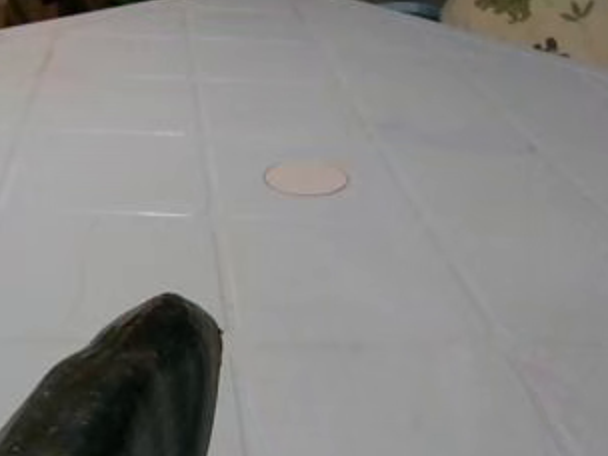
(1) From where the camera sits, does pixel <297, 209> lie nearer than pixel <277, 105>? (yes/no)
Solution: yes
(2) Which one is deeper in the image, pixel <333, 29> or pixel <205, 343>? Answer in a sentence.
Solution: Pixel <333, 29> is the farther one.
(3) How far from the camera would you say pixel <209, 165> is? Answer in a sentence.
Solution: It's 50.2 centimetres away.
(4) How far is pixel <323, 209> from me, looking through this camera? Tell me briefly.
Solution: Somewhere near 45.4 centimetres.
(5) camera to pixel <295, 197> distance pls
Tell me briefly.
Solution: Looks like 46.8 centimetres.
